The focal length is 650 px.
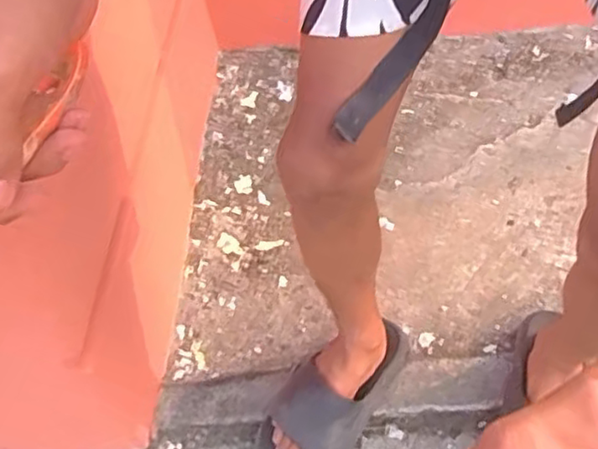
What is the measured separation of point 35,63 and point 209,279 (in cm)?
88.1

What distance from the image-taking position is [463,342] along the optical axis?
3.292ft

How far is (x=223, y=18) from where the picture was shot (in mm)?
1416

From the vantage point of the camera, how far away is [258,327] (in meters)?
1.060

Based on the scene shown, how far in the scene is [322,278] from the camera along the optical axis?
72.6cm

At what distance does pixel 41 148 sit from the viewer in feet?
0.968

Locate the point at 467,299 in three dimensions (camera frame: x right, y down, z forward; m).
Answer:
(0.266, 0.109, 1.046)

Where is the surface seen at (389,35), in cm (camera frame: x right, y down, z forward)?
(7.4, -15.4, 50.6)

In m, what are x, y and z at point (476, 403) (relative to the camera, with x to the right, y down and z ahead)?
(0.241, 0.231, 0.920)

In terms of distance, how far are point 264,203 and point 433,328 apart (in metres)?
0.393

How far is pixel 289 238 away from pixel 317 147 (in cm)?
62.0

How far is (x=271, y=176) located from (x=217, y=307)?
0.919 feet

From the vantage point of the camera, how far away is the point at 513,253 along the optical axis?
1.085m

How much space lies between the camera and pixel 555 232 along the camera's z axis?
1097mm

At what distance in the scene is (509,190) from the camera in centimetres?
115.9

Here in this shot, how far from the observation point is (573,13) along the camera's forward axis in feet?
4.481
